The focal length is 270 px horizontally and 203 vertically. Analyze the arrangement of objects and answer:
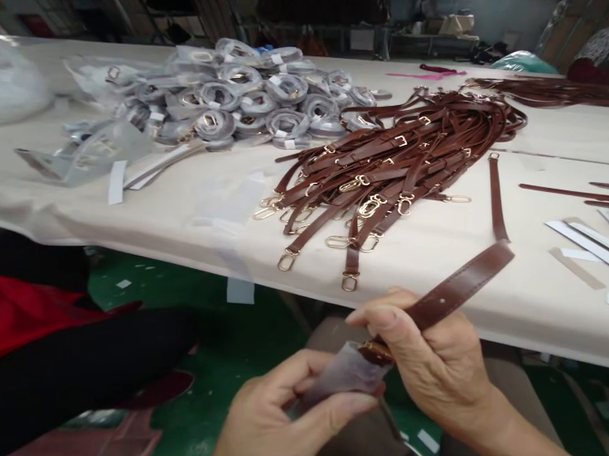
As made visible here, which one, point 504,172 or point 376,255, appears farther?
point 504,172

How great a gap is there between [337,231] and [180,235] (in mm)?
273

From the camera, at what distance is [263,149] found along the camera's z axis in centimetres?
69.0

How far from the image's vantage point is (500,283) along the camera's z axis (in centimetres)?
34.6

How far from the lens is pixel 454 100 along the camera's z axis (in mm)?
815

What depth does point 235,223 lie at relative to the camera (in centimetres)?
49.5

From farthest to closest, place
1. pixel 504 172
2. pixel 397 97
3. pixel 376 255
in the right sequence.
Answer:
pixel 397 97
pixel 504 172
pixel 376 255

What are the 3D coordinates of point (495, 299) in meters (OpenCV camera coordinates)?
(0.262, 0.134, 0.336)

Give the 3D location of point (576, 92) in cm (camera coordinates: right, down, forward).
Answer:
(113.7, -75.9, 82.4)

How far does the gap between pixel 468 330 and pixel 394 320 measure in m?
0.048

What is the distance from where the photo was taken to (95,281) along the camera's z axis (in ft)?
4.576

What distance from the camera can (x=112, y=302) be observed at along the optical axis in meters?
1.290

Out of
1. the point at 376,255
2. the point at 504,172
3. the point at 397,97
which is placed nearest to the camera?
the point at 376,255

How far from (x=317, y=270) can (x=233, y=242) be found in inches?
6.03

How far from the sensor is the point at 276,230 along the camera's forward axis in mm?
465

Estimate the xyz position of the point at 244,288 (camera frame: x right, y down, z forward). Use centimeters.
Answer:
(-10.5, 15.0, 56.6)

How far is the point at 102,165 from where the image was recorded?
655 mm

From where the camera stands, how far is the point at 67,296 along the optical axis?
2.998 feet

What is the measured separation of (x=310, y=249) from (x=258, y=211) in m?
0.144

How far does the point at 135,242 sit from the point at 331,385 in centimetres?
52.4

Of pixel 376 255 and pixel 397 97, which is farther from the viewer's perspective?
pixel 397 97

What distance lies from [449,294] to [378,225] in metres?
0.296
